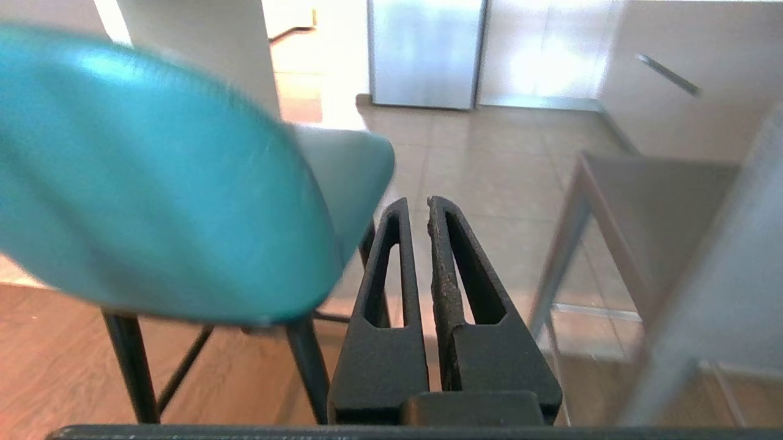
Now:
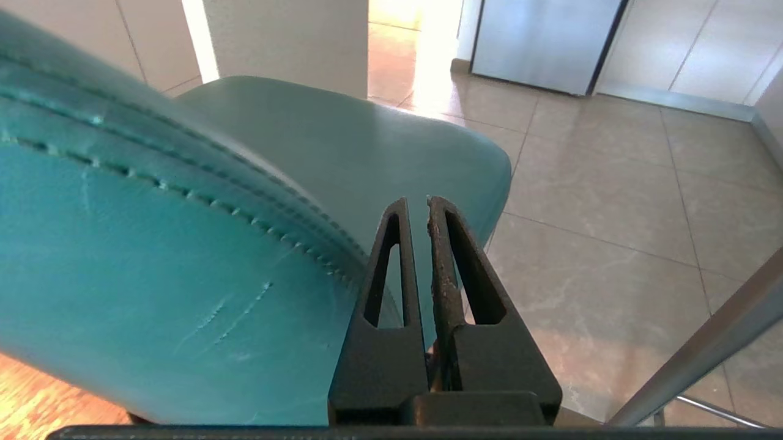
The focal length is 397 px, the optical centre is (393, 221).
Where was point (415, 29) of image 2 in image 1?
[316, 73]
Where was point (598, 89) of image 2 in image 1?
[480, 102]
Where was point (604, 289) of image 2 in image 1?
[507, 254]
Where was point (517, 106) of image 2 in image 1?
[417, 125]
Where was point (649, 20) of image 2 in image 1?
[505, 42]
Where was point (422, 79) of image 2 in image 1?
[331, 116]
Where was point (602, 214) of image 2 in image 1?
[497, 198]
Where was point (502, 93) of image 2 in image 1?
[403, 117]
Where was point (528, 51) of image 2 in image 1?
[416, 79]
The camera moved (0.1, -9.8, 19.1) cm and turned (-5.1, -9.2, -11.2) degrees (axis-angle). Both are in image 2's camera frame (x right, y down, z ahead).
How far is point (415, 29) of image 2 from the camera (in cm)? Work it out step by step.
Match in image 1: (316, 73)
Lens distortion: small
Corrected for the turn = (316, 73) rotated by (5.1, 9.2, 11.2) degrees = (413, 27)
Shift in x = 413 - 415 = -2 px, too small to triangulate
Depth by eye ≈ 266.3 cm
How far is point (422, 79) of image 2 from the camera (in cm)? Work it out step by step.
Match in image 1: (331, 116)
Lens distortion: small
Corrected for the turn = (331, 116) rotated by (5.1, 9.2, 11.2) degrees = (419, 74)
Shift in y = 74 - 79 = -5 px, too small to triangulate
Depth by eye ≈ 204.4 cm
